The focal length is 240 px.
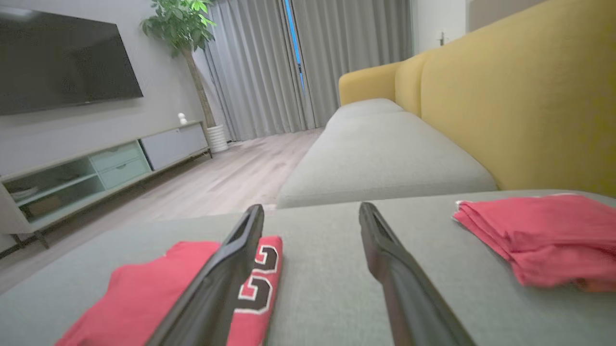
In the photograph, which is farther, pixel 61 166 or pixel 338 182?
pixel 61 166

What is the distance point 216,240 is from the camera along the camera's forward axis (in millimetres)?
394

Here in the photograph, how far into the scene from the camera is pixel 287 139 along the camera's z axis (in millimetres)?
3319

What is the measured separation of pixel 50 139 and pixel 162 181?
3.029 feet

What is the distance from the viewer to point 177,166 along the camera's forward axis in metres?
3.040

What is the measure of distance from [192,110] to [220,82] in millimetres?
812

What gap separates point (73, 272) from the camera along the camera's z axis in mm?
400

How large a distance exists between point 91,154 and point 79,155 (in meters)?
0.073

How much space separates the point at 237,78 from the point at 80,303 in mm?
3972

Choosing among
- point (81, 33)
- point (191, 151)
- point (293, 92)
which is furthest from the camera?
point (293, 92)

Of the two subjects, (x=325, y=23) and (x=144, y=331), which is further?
(x=325, y=23)

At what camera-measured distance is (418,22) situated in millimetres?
2506

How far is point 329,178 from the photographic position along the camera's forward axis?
64.1cm

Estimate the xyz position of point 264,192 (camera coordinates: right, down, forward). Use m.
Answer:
(-0.299, 0.003, 1.618)

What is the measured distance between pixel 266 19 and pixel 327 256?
12.839 ft

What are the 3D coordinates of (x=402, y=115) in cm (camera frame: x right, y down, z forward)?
(49.9, -41.1, 125.7)

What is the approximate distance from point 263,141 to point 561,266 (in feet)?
11.677

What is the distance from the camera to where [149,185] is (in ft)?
7.960

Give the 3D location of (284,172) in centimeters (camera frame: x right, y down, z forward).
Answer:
(-19.7, -16.2, 194.0)

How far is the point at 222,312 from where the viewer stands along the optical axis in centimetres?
6.7

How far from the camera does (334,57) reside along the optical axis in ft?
10.785

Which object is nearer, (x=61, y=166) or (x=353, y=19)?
(x=61, y=166)

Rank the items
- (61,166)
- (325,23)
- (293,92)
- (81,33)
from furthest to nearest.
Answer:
1. (293,92)
2. (325,23)
3. (81,33)
4. (61,166)
